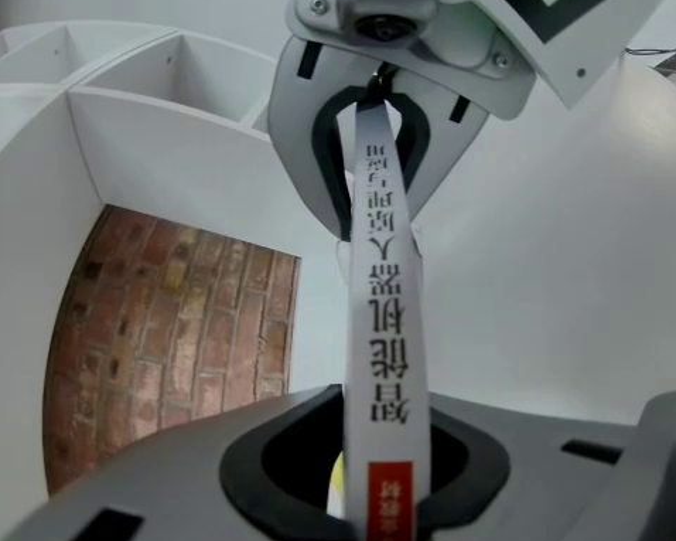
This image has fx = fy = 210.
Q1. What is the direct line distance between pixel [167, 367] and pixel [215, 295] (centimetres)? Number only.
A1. 16.9

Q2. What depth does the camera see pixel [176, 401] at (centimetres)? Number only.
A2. 30.0

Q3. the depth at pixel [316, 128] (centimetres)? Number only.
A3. 8.6

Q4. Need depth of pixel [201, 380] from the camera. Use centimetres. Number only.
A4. 34.1

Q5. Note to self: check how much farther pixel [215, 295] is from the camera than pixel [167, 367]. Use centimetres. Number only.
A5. 9.9

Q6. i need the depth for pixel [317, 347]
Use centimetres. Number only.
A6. 41.6

